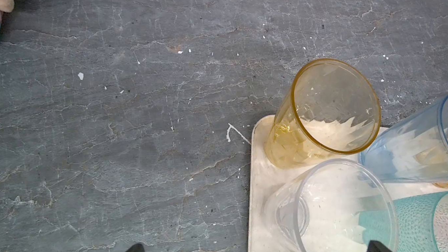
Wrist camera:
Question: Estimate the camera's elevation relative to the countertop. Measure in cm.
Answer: The camera is at 29.6 cm.

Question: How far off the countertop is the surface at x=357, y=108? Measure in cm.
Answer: Its height is 12.6 cm.

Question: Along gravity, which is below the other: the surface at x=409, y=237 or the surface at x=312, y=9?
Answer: The surface at x=312, y=9 is lower.

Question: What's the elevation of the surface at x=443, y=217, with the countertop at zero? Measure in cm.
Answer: Its height is 11.8 cm.

